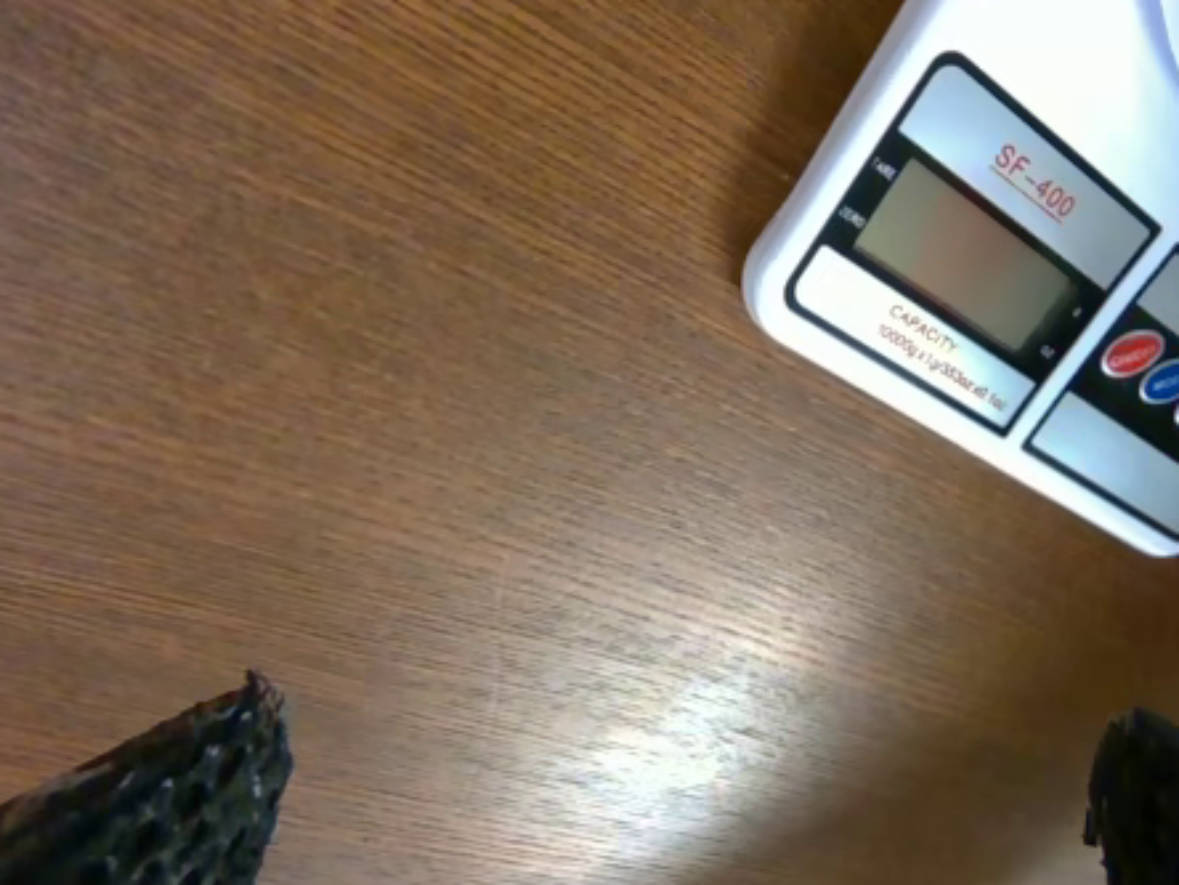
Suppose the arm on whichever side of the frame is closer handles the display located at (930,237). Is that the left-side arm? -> no
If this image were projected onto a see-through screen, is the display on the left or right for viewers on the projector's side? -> right
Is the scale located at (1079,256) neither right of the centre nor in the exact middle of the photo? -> no
